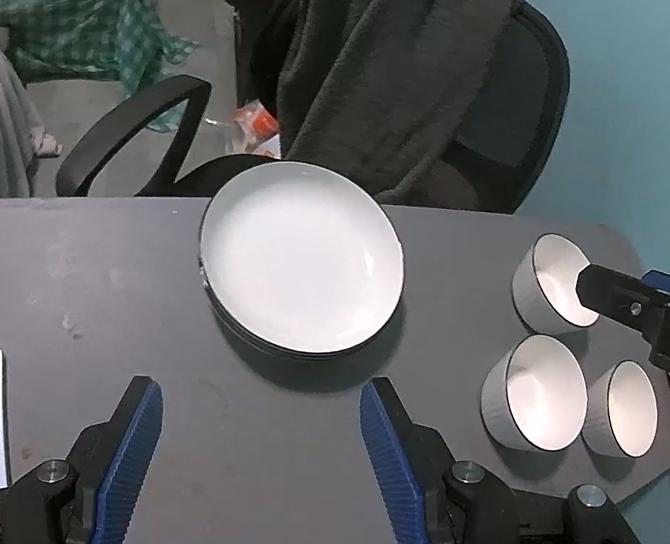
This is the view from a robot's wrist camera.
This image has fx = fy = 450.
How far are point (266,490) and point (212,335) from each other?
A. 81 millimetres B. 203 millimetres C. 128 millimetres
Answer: C
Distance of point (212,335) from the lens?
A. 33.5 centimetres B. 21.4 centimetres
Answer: A
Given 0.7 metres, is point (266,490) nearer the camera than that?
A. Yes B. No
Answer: A
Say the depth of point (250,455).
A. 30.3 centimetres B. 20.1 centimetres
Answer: A
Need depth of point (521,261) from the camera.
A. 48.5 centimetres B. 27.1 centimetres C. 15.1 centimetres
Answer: A
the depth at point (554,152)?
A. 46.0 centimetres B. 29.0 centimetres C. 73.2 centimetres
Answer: C
